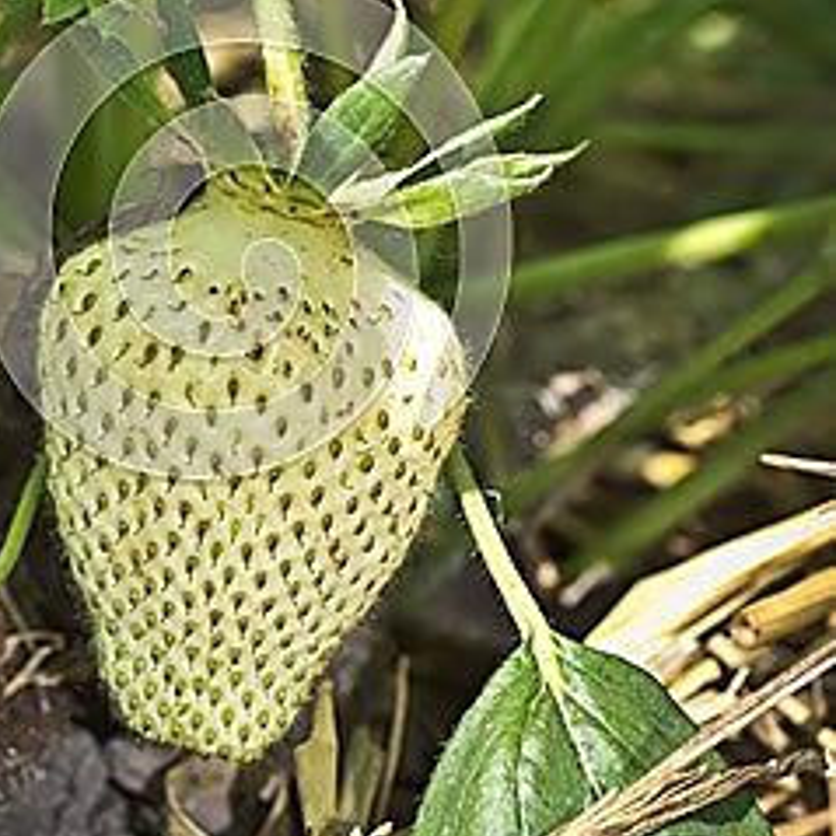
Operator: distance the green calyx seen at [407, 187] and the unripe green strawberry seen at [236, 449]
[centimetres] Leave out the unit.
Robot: 1.9
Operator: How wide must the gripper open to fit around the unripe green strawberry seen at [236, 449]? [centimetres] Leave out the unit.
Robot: 2.4
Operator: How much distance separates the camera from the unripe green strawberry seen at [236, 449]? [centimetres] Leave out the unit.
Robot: 21.4
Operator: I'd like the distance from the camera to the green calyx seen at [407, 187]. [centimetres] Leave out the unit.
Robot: 21.8
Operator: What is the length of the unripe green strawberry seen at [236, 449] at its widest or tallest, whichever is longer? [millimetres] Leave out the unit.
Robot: 34
